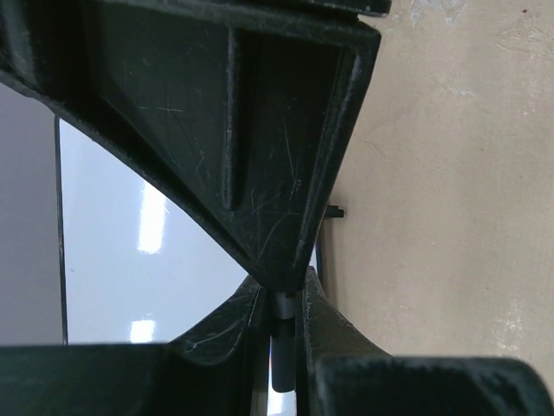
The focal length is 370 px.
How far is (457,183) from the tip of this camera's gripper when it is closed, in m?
0.27

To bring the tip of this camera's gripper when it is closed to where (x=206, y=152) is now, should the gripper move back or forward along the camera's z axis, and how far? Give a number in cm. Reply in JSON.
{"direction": "back", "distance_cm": 6.3}

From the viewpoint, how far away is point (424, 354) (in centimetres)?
36.0

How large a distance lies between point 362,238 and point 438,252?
8.3cm

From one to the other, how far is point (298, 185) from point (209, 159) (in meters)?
0.02

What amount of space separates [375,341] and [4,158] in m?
0.52

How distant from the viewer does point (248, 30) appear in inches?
2.61

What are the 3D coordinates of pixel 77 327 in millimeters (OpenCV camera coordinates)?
(-224, 135, 435)

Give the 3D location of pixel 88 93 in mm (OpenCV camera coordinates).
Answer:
(-39, -24, 80)

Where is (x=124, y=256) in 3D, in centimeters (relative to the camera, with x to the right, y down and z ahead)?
(-17.1, 5.4, 43.2)

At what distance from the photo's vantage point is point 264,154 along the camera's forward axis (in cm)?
8.4

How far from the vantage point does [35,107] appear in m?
0.53

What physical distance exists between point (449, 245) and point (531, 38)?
19.8cm

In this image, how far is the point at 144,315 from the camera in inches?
16.76

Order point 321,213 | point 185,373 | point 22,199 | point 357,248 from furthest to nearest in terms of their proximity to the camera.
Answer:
point 22,199 > point 357,248 > point 321,213 > point 185,373

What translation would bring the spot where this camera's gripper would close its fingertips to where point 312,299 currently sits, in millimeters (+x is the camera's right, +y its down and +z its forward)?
(6, 0, -43)

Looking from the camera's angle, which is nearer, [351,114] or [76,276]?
[351,114]

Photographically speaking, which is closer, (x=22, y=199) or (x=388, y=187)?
(x=388, y=187)

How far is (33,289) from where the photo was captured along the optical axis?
0.55 m

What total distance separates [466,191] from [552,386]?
0.597 ft

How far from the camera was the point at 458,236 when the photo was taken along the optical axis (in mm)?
344

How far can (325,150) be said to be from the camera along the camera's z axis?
0.08 metres

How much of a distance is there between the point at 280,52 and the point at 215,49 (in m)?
0.01

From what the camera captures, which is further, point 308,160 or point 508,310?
point 508,310

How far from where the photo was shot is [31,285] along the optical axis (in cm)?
55.1

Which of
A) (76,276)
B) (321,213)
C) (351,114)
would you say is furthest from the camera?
(76,276)

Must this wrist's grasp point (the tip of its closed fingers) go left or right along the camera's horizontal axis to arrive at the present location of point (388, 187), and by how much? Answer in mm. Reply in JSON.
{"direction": "right", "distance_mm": 115}
